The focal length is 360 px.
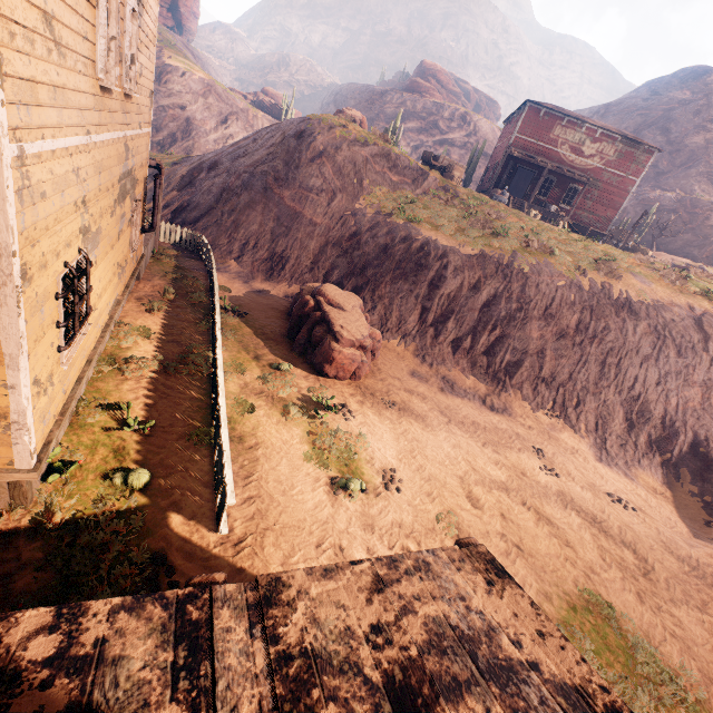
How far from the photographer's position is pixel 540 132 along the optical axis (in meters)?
26.7

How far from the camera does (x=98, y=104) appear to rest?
5820 millimetres

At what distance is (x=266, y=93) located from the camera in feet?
197

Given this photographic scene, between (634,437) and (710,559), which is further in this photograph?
(634,437)

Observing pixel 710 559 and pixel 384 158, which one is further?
pixel 384 158

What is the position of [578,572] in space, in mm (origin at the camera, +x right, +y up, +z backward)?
(4895, -4748, -7852)

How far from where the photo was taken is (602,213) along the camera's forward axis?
2803 cm

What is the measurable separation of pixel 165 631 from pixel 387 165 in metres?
24.6

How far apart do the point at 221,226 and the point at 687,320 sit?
22820 mm

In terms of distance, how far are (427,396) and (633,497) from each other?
7.13 m

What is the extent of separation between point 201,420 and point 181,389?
1.24 m

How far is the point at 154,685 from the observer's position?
147 centimetres

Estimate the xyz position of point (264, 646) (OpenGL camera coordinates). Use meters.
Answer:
(-0.44, -1.40, -1.72)

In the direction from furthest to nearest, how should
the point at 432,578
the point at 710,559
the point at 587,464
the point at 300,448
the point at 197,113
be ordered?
the point at 197,113
the point at 587,464
the point at 710,559
the point at 300,448
the point at 432,578

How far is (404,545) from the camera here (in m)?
6.97

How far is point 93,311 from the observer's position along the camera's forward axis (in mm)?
7117

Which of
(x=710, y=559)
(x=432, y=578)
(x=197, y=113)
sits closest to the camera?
(x=432, y=578)

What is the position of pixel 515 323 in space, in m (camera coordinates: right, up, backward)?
(6.82, 1.41, -15.32)

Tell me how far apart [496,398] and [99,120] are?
14026 millimetres

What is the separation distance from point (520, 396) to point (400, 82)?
70.8 m

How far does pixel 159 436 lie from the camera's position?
7363 millimetres

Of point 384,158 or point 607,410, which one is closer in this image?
point 607,410

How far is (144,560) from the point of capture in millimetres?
5227
